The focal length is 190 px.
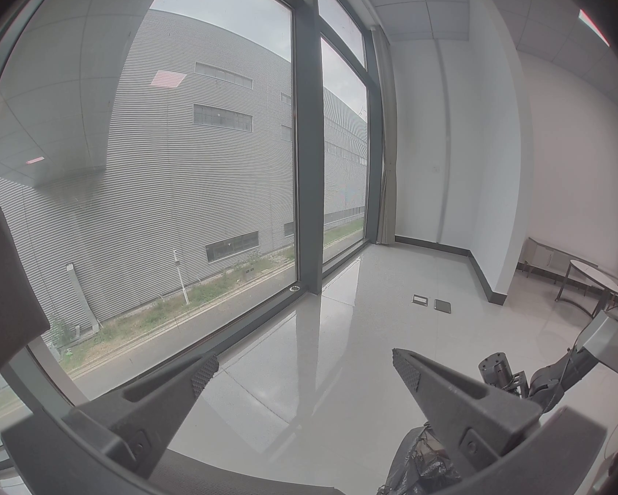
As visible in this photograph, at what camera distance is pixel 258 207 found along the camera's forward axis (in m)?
0.967

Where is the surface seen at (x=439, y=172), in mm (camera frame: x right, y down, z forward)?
(1693, -985, 2122)

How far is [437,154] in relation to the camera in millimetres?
2061

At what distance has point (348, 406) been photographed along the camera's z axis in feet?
1.826

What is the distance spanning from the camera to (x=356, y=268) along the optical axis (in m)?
1.762

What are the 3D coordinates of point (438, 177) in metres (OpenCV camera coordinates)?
(1.685, -0.932, 2.146)

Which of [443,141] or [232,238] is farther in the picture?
[443,141]

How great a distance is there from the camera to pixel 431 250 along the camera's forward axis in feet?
7.717

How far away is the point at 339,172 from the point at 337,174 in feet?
0.119

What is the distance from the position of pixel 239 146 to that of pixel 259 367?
3.298 feet

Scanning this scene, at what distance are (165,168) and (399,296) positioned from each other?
1.526 meters

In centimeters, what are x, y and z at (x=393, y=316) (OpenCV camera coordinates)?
(52.3, 41.5, 107.1)

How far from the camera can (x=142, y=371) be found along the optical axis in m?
0.509

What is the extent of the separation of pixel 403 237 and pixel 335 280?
1.620 m

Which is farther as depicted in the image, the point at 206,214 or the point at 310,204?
the point at 310,204

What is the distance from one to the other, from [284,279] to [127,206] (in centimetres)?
95.7

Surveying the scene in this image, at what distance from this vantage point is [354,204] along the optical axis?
6.679ft

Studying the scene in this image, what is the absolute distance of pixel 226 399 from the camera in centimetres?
55.0

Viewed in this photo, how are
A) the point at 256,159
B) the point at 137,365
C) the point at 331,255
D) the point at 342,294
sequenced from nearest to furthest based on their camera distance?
the point at 137,365 < the point at 256,159 < the point at 342,294 < the point at 331,255

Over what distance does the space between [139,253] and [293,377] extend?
2.508 feet

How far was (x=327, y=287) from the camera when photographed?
1.412 meters

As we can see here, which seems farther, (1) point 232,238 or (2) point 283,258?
(2) point 283,258

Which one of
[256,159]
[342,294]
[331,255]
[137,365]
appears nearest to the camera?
[137,365]
